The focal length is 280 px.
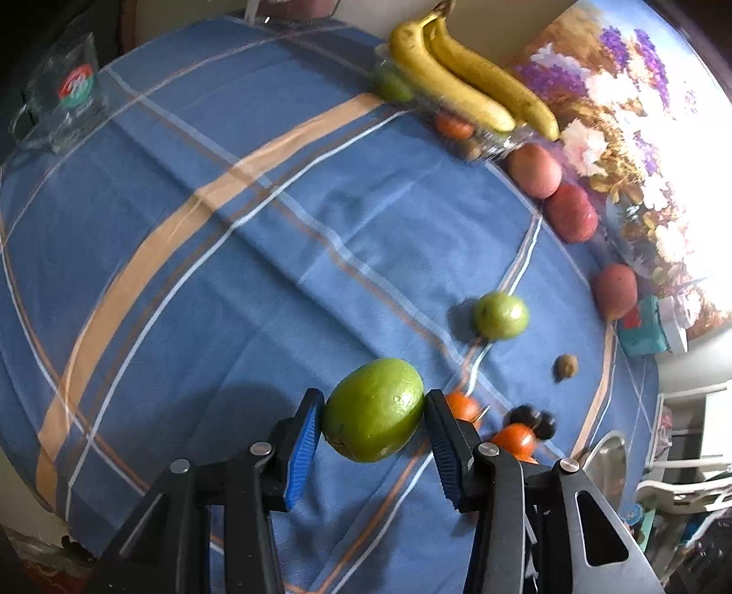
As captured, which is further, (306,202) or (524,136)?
(524,136)

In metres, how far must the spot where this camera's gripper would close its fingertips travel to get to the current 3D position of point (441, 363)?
0.081

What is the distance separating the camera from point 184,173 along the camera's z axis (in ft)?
0.503

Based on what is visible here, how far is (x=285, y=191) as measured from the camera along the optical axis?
177 millimetres

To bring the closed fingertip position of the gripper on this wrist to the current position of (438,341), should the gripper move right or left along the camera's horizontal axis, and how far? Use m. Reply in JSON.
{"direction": "right", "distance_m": 0.049}

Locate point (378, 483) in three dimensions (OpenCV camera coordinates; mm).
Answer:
(6, 106, 161)

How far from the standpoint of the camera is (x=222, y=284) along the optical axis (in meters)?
0.153

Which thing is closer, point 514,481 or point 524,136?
point 514,481

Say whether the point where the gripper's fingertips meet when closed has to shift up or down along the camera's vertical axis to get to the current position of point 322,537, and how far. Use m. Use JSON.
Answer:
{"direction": "down", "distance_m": 0.104}

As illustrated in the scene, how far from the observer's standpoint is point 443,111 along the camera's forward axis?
0.223 metres

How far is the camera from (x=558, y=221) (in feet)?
0.920

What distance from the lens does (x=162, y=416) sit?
125mm

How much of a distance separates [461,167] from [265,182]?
19.5 centimetres

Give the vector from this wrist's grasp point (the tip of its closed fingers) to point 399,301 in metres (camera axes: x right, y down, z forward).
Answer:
(0.020, -0.048, 0.061)

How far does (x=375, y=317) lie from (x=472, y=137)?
22.1cm

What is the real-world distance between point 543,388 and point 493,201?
19.6 cm

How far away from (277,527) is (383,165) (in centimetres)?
28.1

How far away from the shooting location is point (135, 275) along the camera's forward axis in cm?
13.2

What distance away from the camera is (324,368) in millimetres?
165

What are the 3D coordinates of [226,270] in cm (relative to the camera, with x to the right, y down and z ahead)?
(-8.8, -3.1, 15.5)

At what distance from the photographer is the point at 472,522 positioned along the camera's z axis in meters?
0.177

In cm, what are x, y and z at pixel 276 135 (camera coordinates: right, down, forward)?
(-7.7, -15.3, 18.5)

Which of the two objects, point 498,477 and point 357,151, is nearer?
point 498,477

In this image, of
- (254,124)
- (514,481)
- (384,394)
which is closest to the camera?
(514,481)

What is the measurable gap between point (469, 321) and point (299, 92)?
0.889ft

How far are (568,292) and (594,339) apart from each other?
0.079 m

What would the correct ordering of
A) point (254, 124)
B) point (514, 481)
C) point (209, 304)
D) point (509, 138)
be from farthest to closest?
point (509, 138) > point (254, 124) > point (209, 304) > point (514, 481)
